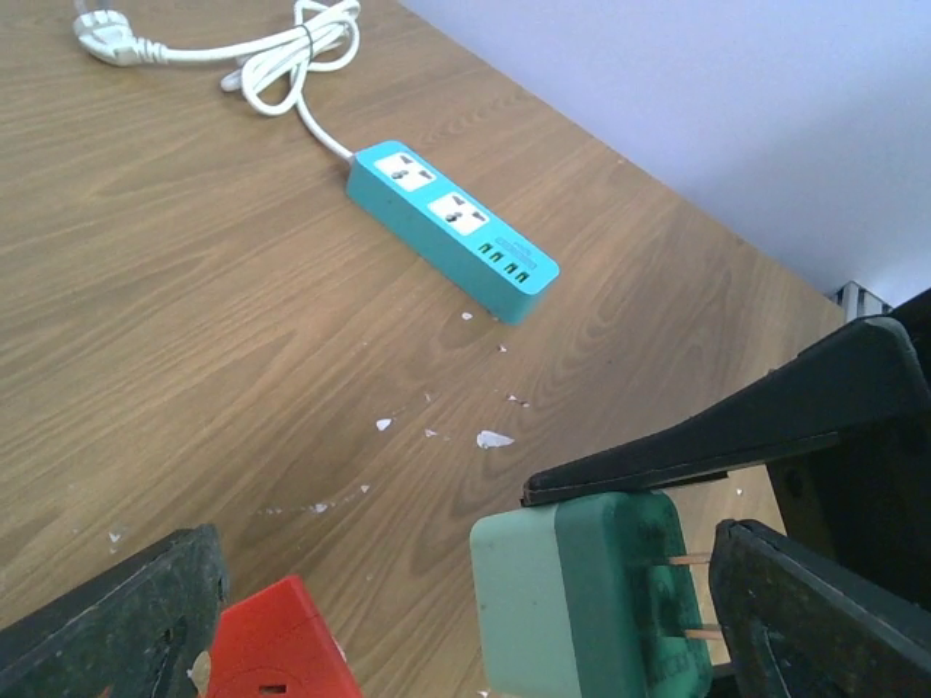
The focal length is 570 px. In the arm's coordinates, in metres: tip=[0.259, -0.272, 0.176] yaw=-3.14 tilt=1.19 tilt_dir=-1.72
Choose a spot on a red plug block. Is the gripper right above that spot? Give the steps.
Red plug block: pixel (277, 647)
Spot straight below the gripper: (341, 688)
Error right in the picture ~ -0.021 m
Error up in the picture ~ 0.009 m
Picture right, in the arm's axes = (cos(yaw), sin(yaw)) = (cos(-3.14), sin(-3.14)) = (-1.000, -0.002)
Picture up, in the arm's axes = (-sin(yaw), cos(yaw)) = (0.002, -1.000)
Move = error right * picture right + error up * picture up = -0.021 * (-1.000, -0.002) + 0.009 * (0.002, -1.000) = (0.021, -0.009) m
New position = tip + move = (0.259, -0.272) + (0.021, -0.009) = (0.280, -0.281) m
Length of the move = sqrt(0.021**2 + (-0.009)**2) = 0.023 m
Lined up (within 0.02 m)? 0.023 >= 0.02, so no
